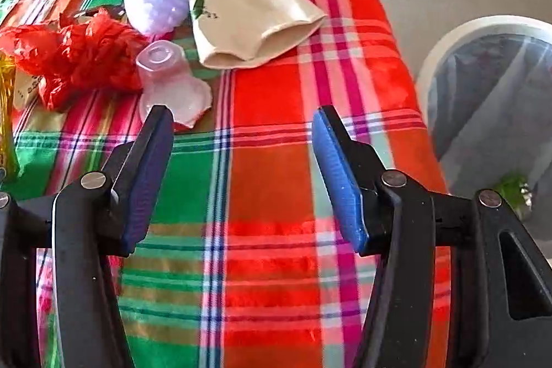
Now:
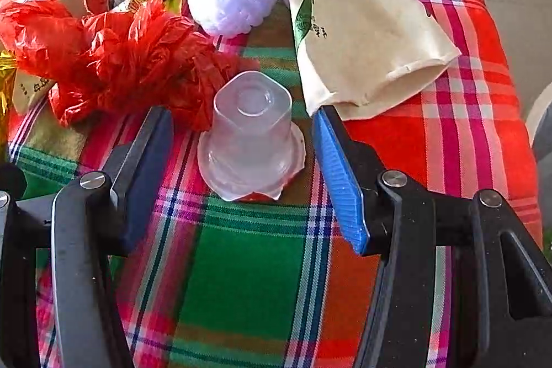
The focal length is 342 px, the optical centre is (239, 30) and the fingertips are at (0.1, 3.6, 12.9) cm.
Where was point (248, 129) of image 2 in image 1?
[156, 69]
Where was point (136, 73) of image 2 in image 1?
[92, 55]
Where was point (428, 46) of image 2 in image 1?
[296, 13]
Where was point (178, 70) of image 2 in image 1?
[118, 50]
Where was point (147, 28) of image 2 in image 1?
[97, 28]
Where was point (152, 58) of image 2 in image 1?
[101, 44]
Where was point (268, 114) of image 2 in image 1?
[169, 61]
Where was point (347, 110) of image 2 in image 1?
[234, 62]
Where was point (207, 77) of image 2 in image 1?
[136, 52]
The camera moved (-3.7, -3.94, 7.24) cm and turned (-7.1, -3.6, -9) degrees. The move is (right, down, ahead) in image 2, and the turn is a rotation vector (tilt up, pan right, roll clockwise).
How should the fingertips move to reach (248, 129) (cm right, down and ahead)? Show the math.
In image 1: (156, 69)
Lens distortion: small
With the camera's turn undone = (156, 69) rotated by (7.1, 3.6, 9) degrees = (177, 15)
Parallax in y = 15 − 129 = -114 px
Pixels from centre = 15 − 30 = -15 px
Depth = (focal length × move down − pixels from centre × move ahead) ÷ parallax = (342 × (-3.94) − (-15) × 7.24) ÷ (-114) = (-1347.48 − (-108.6)) ÷ (-114) = -1238.88 ÷ (-114) = 10.9 cm
Right of the camera = (x − centre x) × depth ÷ focal length = (248 − 239) × 10.9 ÷ 342 = 0.3 cm
Down from the camera = (y − centre y) × depth ÷ focal length = (129 − 30) × 10.9 ÷ 342 = 3.2 cm
From the fingertips = (right, down, depth) − fingertips = (0.3, 3.2, 10.9) − (0.1, 3.6, 12.9) = (0.2, -0.4, -2.0) cm
Between the fingers? yes
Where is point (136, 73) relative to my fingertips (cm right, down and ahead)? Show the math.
In image 1: (92, 55)
Lens distortion: small
With the camera's turn undone = (92, 55) rotated by (7.1, 3.6, 9) degrees = (118, -9)
Parallax in y = -9 − 73 = -82 px
Pixels from centre = -9 − 30 = -39 px
Depth = (focal length × move down − pixels from centre × move ahead) ÷ parallax = (342 × (-3.94) − (-39) × 7.24) ÷ (-82) = (-1347.48 − (-282.36)) ÷ (-82) = -1065.12 ÷ (-82) = 13.0 cm
Right of the camera ≈ -4.1 cm
Down from the camera ≈ 1.7 cm
From the fingertips = (right, down, depth) − fingertips = (-4.1, 1.7, 13.0) − (0.1, 3.6, 12.9) = (-4.2, -1.9, 0.1) cm
Between the fingers? no
